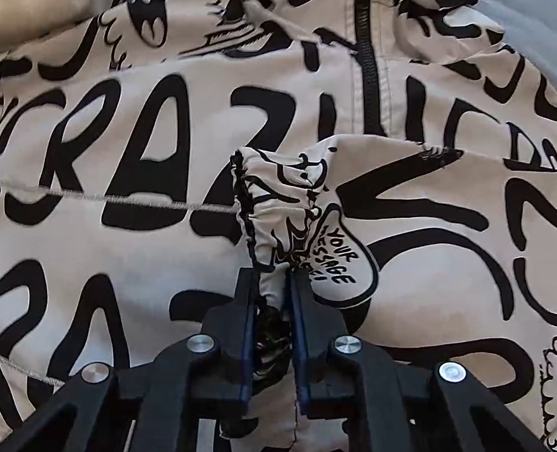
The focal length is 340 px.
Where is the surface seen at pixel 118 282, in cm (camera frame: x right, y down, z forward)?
(-6.9, 2.5, 13.6)

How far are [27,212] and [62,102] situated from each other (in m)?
0.071

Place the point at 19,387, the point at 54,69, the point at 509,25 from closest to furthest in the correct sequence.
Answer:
the point at 19,387 → the point at 54,69 → the point at 509,25

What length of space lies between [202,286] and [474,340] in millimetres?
126

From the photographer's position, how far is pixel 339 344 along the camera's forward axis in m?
0.081

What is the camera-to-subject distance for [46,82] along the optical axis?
16.9cm

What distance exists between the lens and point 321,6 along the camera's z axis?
19.4 cm

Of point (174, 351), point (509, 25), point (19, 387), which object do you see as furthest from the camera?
point (509, 25)

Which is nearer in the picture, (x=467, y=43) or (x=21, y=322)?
(x=21, y=322)

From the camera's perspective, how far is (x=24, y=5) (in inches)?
5.95

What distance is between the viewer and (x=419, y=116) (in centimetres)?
17.9

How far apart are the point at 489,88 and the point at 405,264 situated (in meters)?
0.157

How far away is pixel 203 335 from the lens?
3.26 inches

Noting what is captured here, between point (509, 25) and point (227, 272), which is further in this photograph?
point (509, 25)

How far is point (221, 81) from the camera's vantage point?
17.6cm

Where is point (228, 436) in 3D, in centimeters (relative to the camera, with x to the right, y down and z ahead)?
(-1.9, 8.5, 11.8)

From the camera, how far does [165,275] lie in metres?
0.139

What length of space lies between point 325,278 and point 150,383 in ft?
0.275

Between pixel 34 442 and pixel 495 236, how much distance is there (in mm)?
203

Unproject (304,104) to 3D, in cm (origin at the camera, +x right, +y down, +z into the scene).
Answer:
(1.4, -6.5, 17.5)

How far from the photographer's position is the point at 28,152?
0.152 metres

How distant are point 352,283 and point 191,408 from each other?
0.290ft

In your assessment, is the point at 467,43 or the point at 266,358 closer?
the point at 266,358
